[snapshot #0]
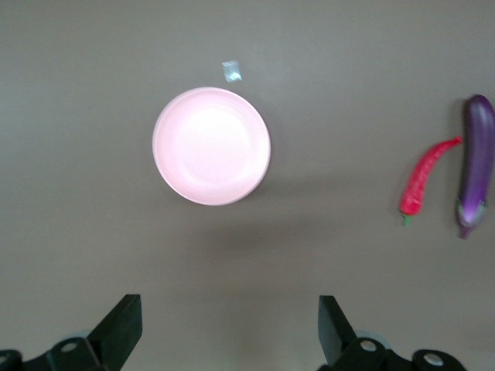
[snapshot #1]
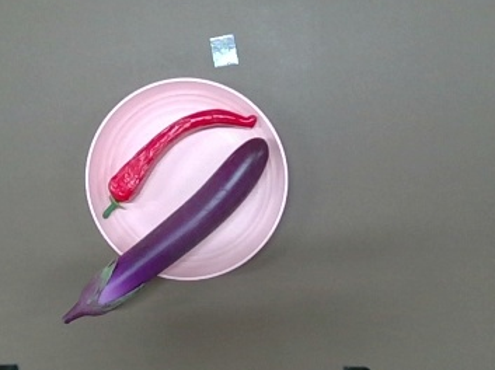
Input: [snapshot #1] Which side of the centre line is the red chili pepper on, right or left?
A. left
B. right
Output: A
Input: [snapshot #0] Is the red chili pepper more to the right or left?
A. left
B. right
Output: B
